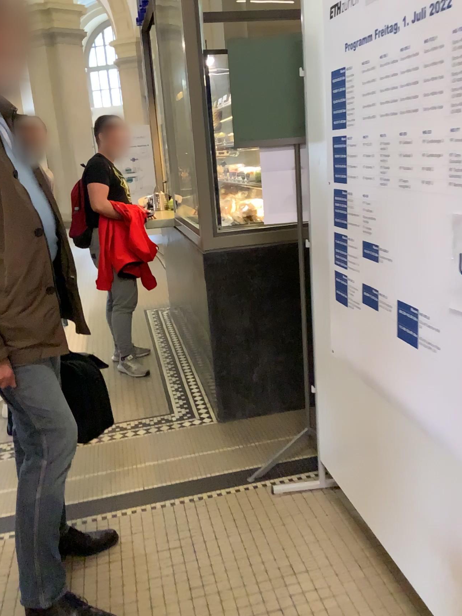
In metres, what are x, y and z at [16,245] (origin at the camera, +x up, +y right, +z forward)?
(0.18, -0.61, 1.64)

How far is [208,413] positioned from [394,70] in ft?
7.49

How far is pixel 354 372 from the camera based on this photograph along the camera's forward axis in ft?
6.25

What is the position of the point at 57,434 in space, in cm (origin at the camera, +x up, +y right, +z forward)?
(-39, -53, 176)

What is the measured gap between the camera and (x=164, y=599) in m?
1.90

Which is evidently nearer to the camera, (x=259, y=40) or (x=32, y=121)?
(x=32, y=121)

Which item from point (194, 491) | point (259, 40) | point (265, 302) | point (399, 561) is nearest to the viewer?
point (399, 561)

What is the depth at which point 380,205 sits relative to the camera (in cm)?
156

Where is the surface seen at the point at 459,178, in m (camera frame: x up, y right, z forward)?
(0.27, 0.47, 1.19)

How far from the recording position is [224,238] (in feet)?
9.40

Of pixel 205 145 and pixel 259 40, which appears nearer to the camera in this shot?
pixel 259 40

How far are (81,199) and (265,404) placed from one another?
1896mm

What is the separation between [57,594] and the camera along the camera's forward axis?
1.77 meters

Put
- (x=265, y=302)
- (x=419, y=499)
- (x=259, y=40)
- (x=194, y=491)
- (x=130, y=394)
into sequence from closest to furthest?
(x=419, y=499)
(x=259, y=40)
(x=194, y=491)
(x=265, y=302)
(x=130, y=394)

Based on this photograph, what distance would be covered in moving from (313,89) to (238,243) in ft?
3.54

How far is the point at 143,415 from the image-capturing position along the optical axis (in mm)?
3314

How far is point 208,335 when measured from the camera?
3.05 meters

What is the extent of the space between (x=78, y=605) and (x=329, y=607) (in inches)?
31.1

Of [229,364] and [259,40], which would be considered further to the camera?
[229,364]

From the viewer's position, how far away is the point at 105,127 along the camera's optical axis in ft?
12.6

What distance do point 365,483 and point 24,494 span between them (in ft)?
3.59

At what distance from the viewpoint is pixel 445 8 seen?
117cm

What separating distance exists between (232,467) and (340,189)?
1414 millimetres
